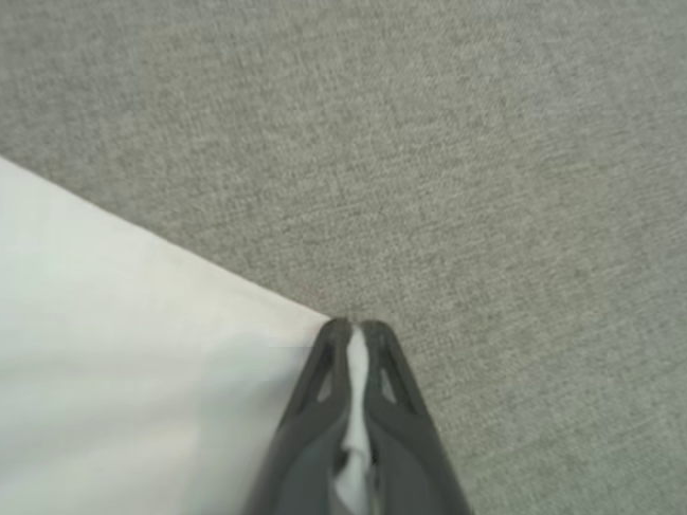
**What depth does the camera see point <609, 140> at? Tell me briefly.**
The z-distance from the camera to point <609, 140> is 14.7 cm.

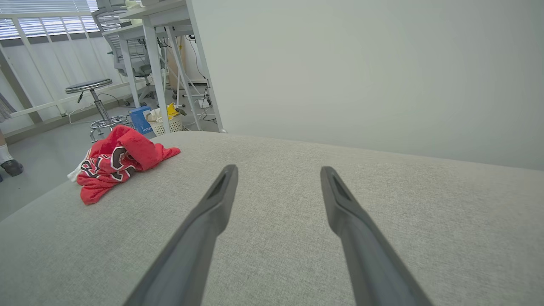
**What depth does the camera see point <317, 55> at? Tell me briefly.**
The z-distance from the camera to point <317, 55> is 56.5 cm.

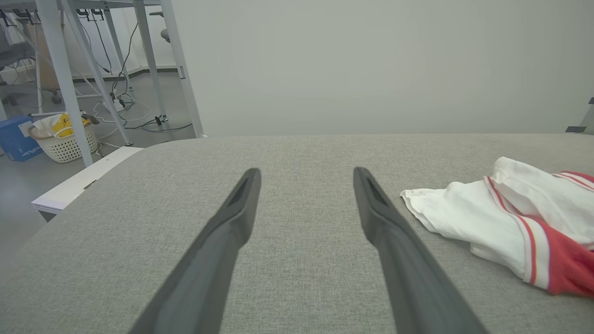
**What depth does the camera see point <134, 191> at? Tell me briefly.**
The z-distance from the camera to point <134, 191> is 32.6 cm.

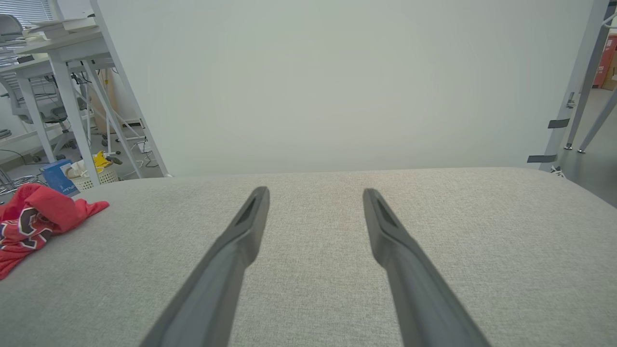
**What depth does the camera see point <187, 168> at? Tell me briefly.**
The z-distance from the camera to point <187, 168> is 84.6 cm.

